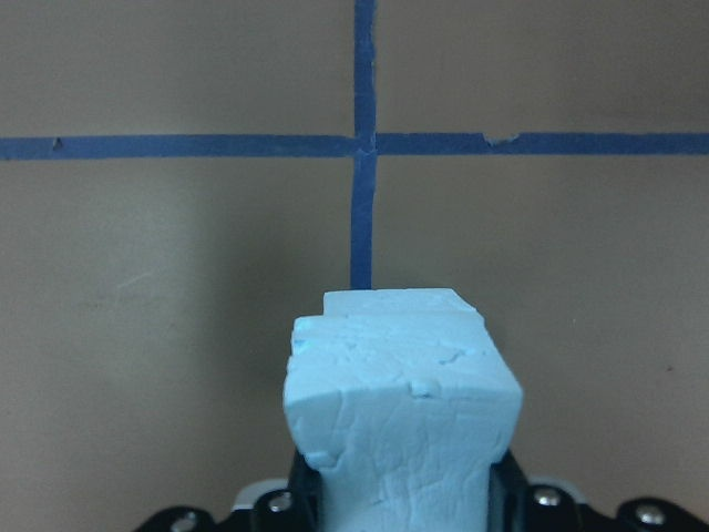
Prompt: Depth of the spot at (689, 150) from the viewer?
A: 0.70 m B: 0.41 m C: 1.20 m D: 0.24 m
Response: D: 0.24 m

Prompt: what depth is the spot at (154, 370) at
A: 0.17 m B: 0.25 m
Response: B: 0.25 m

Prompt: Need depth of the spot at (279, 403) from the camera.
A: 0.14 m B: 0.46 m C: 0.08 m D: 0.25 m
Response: D: 0.25 m

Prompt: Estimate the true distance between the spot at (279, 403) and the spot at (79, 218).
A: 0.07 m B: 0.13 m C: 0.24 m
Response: B: 0.13 m

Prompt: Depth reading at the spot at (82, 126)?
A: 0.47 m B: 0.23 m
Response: B: 0.23 m

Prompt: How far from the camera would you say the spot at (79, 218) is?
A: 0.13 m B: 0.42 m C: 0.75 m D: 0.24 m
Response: D: 0.24 m

